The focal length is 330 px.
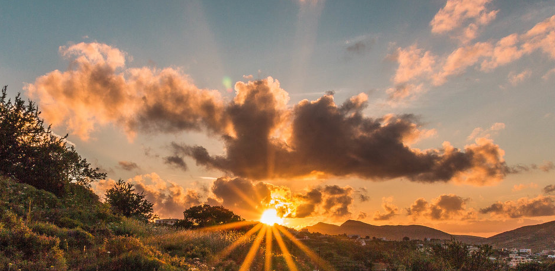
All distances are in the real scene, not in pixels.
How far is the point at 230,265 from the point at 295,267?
19.9ft

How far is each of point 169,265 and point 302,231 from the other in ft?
121

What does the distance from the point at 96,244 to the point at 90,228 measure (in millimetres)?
2945

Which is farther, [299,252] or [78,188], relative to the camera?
[299,252]

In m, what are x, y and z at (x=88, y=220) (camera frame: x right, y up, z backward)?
(-9.68, -4.34, -15.96)

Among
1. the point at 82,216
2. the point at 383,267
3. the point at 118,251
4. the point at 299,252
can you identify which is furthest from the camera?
the point at 299,252

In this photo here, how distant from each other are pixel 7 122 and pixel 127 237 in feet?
44.9

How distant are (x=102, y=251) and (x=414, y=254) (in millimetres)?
11169

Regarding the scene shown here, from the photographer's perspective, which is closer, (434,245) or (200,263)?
(200,263)

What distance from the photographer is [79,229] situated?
12.9m

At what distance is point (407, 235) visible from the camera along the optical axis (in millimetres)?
49544

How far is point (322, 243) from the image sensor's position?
35.2 metres

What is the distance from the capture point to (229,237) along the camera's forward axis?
19.5 meters

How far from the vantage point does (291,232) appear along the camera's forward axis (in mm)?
40982

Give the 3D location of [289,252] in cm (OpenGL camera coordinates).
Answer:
(86, -945, -2643)

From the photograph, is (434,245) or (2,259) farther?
(434,245)

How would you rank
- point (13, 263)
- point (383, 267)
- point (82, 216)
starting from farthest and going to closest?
point (383, 267) > point (82, 216) > point (13, 263)

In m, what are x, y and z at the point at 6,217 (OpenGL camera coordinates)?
(-9.65, -2.92, -10.88)

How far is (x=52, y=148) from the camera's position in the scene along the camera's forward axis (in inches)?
901

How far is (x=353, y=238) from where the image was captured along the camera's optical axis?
44204mm

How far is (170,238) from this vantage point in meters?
16.2

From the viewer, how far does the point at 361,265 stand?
86.7 ft

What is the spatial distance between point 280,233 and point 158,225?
1313 centimetres
